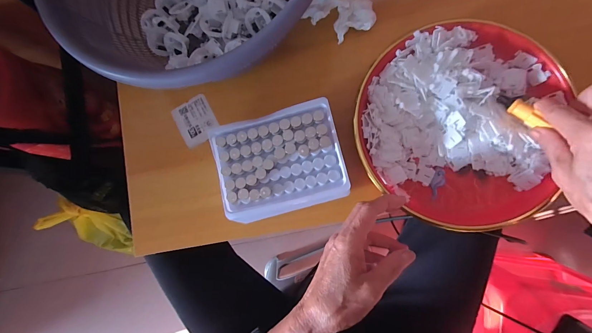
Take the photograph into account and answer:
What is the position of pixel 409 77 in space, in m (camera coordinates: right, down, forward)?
(0.120, -0.093, 0.297)

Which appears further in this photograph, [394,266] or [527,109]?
[527,109]

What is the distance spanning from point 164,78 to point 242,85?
104mm

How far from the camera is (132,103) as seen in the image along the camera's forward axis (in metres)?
0.40

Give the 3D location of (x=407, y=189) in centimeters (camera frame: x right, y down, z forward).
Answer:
(12.5, 2.6, 31.4)

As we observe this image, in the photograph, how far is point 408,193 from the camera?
0.31 metres

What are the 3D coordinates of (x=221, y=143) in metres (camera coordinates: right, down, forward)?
(-0.079, -0.025, 0.297)

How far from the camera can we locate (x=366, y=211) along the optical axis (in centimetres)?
26.6

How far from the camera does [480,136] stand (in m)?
0.29

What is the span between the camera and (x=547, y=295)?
478 mm

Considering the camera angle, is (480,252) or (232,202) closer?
(232,202)

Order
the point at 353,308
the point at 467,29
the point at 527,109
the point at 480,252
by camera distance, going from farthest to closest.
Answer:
the point at 480,252, the point at 467,29, the point at 527,109, the point at 353,308

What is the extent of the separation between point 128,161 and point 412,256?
1.158ft

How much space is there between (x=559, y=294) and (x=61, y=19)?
795mm

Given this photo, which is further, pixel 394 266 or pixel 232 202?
pixel 232 202

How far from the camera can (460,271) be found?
0.39 metres

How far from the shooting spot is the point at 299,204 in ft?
0.97

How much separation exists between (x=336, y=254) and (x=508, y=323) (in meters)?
0.46

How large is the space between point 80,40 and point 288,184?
0.25m

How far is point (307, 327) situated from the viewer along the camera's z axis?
0.783 ft

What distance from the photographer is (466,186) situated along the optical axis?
310mm

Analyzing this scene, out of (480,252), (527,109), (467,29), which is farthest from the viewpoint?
(480,252)

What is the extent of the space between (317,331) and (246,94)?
264 mm
